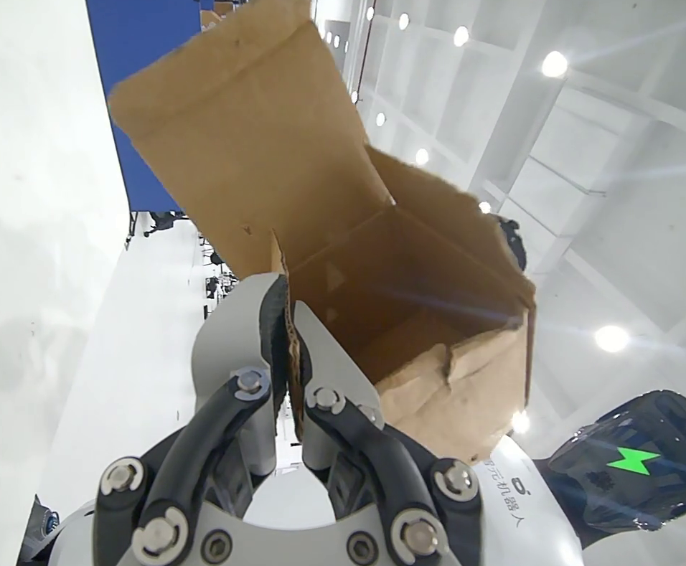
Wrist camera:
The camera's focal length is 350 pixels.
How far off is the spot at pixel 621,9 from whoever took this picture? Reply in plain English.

354.3 cm, roughly.

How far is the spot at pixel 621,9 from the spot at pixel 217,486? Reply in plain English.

I get 517.0 cm.

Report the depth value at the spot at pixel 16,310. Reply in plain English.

About 23.6 cm.

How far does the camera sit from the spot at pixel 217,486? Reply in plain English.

Roughly 6.8 cm.

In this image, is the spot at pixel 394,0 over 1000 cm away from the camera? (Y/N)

N

